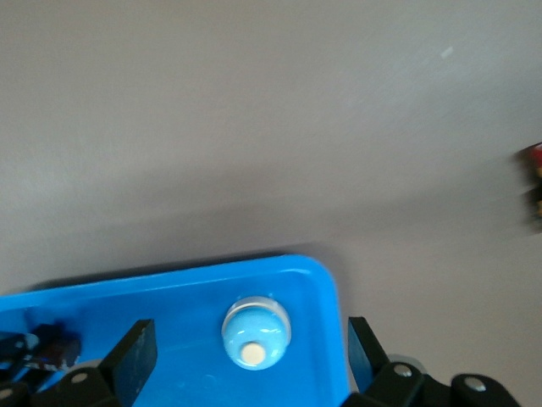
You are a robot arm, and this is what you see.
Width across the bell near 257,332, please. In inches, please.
2.5 inches
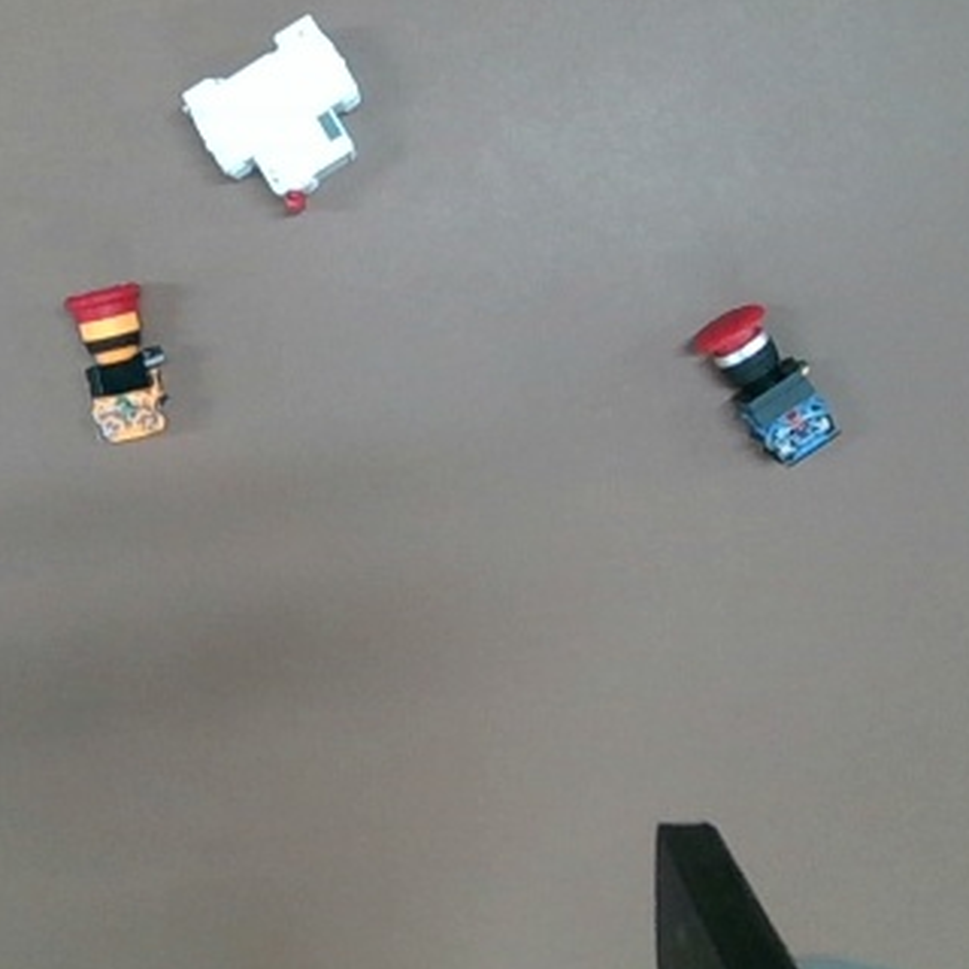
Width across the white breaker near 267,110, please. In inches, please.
3.0 inches
